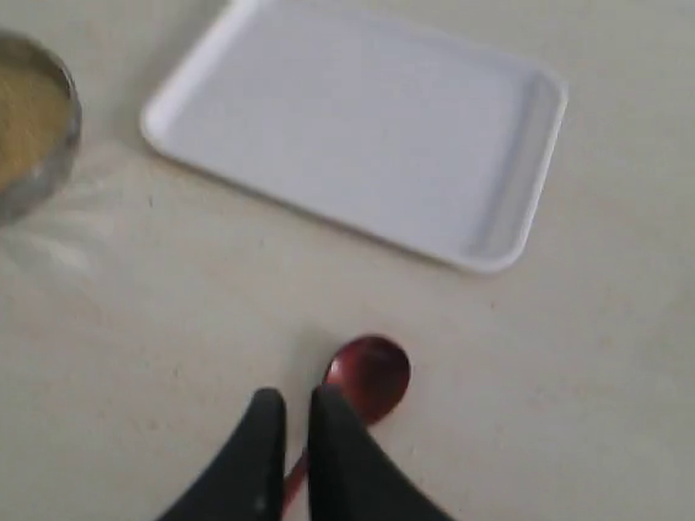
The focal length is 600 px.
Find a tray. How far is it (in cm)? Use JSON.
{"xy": [393, 129], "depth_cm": 43.1}
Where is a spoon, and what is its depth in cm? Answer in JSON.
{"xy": [371, 368], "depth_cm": 32.8}
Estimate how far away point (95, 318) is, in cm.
34.5
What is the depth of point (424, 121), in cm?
43.7
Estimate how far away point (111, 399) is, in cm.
32.3
